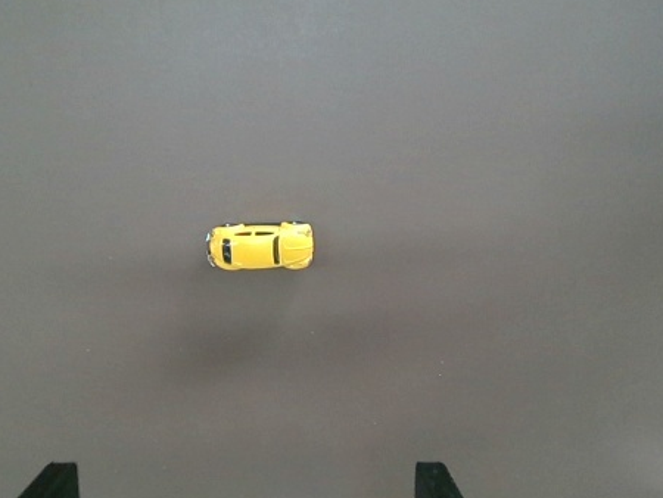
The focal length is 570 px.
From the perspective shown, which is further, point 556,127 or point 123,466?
point 123,466

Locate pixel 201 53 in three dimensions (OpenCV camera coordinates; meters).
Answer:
(-0.128, -0.191, 0.552)

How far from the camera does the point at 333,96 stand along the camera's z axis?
572 mm

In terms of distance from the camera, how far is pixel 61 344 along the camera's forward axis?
1.994ft

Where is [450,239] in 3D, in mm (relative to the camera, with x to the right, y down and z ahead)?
(123, -10, 614)

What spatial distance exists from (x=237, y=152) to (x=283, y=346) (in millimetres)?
217

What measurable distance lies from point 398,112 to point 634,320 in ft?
1.143

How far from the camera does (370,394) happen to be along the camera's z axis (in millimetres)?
648

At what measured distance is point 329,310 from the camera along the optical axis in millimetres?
622

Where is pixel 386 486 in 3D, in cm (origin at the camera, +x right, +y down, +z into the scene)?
(6.4, 28.2, 67.8)

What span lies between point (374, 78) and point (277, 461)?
439 millimetres

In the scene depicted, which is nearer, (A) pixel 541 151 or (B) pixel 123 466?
(A) pixel 541 151

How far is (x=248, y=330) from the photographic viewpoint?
62.1cm

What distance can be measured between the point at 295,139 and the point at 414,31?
6.09 inches

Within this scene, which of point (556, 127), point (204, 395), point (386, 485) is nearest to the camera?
point (556, 127)

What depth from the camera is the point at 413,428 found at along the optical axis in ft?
2.172

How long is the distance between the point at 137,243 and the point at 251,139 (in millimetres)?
163

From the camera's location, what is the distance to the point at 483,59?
1.886ft

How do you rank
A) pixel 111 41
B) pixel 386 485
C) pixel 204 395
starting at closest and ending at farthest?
1. pixel 111 41
2. pixel 204 395
3. pixel 386 485

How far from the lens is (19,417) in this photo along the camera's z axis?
624 millimetres

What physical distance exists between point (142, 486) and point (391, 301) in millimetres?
367

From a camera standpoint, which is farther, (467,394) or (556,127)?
(467,394)

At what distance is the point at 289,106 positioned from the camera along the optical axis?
1.872 feet
